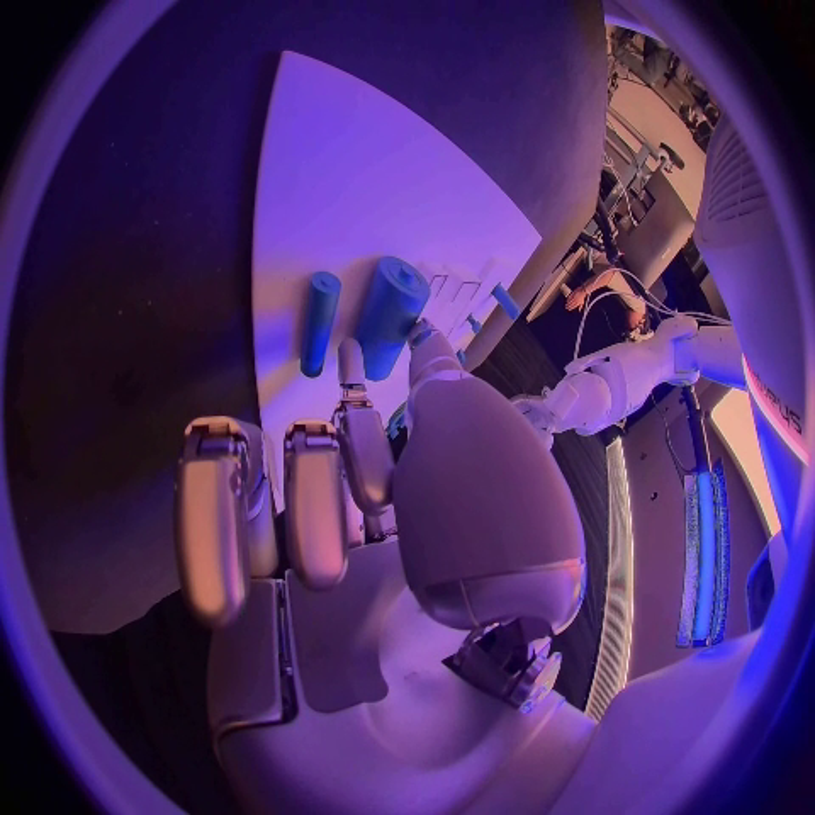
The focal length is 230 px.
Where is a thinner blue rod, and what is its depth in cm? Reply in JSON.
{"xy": [320, 321], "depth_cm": 9.9}
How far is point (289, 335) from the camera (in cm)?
11.1
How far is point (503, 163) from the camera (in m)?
0.12
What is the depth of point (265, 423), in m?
0.14
